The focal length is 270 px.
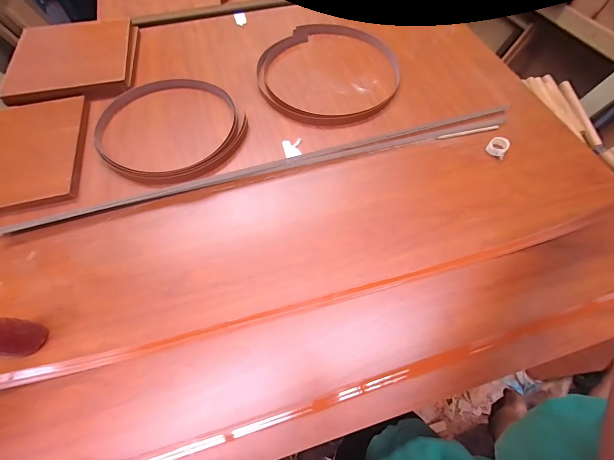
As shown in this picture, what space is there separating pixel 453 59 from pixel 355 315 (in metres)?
0.757

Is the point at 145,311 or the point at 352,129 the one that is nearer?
the point at 145,311

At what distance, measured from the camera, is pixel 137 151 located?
1.954 ft

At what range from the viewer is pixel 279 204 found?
0.586 metres

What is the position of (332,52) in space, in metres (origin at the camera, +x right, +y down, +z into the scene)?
(0.073, -0.511, 0.782)

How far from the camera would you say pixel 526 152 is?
2.194 feet

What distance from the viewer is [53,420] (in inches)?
16.36

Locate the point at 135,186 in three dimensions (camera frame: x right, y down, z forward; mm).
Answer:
(-356, -90, 568)

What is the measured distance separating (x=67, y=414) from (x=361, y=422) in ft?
1.481

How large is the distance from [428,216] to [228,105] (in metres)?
0.526

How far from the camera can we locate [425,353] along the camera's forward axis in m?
0.457

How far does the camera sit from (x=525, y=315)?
0.485 meters

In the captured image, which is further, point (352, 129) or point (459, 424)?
point (459, 424)

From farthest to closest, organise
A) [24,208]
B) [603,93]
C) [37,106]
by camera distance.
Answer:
[603,93] → [37,106] → [24,208]

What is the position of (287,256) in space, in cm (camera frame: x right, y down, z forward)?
(-3.7, 5.1, 53.0)

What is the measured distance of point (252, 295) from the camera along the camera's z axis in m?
0.494

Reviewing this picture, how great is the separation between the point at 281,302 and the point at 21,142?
0.678 meters

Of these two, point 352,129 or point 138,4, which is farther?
point 138,4

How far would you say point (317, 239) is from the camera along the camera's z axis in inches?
21.60

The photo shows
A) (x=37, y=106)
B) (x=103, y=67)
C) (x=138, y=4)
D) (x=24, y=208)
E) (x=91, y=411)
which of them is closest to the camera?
(x=91, y=411)

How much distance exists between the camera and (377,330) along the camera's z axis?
467 mm

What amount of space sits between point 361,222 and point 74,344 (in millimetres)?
553

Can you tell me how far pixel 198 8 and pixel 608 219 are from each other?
1.206m
